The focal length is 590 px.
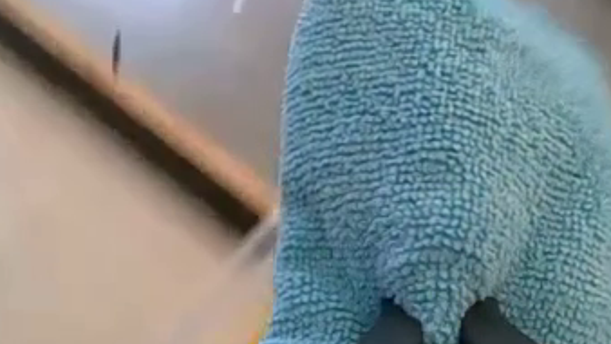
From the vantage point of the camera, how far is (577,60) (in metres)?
0.136

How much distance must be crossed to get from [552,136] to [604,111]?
2.2 cm

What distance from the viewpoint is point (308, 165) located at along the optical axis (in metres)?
0.117

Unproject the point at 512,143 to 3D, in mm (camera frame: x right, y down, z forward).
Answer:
(40, -5, 111)

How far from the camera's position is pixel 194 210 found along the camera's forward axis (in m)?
0.408

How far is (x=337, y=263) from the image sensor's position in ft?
0.362

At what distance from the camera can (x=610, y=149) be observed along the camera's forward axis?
0.123 metres

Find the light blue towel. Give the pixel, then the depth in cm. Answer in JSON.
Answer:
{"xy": [420, 305], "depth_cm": 9.5}

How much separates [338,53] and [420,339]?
0.203 feet

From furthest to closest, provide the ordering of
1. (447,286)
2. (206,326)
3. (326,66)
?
(206,326)
(326,66)
(447,286)

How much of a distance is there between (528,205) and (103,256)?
317mm

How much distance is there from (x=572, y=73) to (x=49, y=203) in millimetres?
341

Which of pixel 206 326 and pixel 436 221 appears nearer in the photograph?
pixel 436 221

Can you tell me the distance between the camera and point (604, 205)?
0.115 m

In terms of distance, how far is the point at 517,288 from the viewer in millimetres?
105

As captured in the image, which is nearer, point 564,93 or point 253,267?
point 564,93

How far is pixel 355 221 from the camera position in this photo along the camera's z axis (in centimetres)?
10.8

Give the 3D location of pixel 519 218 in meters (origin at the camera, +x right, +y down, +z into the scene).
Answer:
(0.040, 0.009, 0.106)
